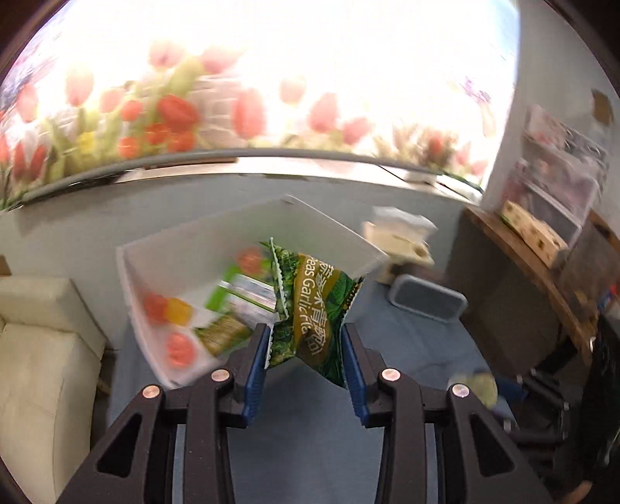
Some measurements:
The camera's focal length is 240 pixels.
### If I'm looking through this camera, how far away is the green garlic-pea snack packet near <316, 310>? Answer in centimetres.
The range from the camera to the green garlic-pea snack packet near <316, 310> is 11 centimeters.

### Looking at this photo, what's the depth of the tulip-printed curtain near <232, 108>? Answer in centimetres.
The tulip-printed curtain near <232, 108> sits 34 centimeters from the camera.

### Of the spot at pixel <445, 180> and the white box near <202, 240>, which lies nearer to the camera?
In the comparison between the spot at pixel <445, 180> and the white box near <202, 240>, the closer to the camera is the white box near <202, 240>.

### By how much does the camera's distance to the spot at pixel <197, 364> exceed its distance to the spot at pixel <335, 279>? Answer in centimetres.
The camera's distance to the spot at pixel <197, 364> is greater than its distance to the spot at pixel <335, 279> by 13 centimeters.

### Let me know the depth of the spot at pixel <214, 301>. Answer in centimetres.
The camera sees the spot at pixel <214, 301> at a depth of 34 centimeters.

### In this picture, how far from the camera is the spot at pixel <455, 200>? Answer in centimetres.
The spot at pixel <455, 200> appears at a camera distance of 60 centimeters.

### What distance is the spot at pixel <117, 185> from the camera at? Answer in centimetres.
The spot at pixel <117, 185> has a depth from the camera of 37 centimeters.

